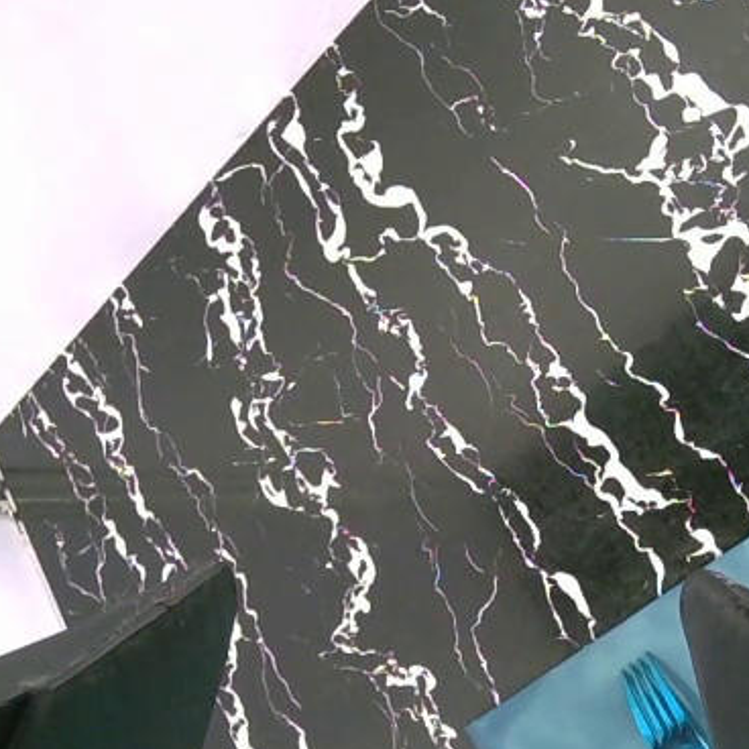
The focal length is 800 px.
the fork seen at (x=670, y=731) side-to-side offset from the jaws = Right: 10 cm.
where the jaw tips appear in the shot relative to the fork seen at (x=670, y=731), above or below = Above.
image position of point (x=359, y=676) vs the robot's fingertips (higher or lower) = Lower.
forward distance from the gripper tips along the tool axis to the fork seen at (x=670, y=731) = 7 cm.
